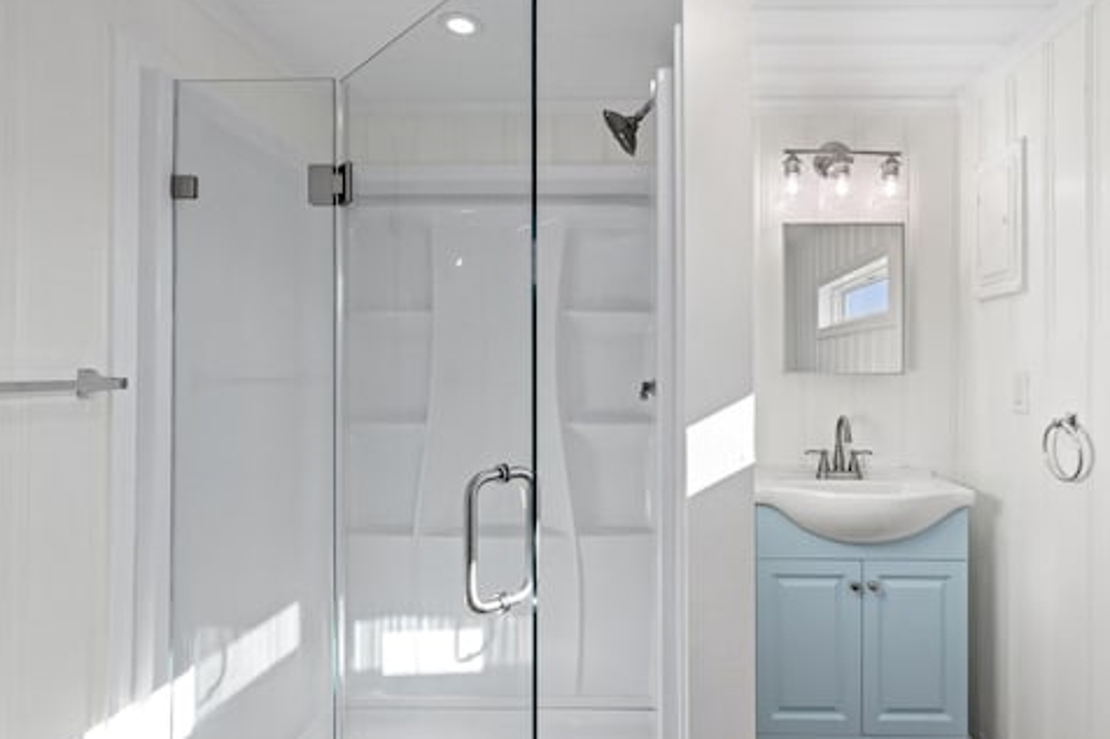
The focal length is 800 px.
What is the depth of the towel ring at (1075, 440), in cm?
218.0
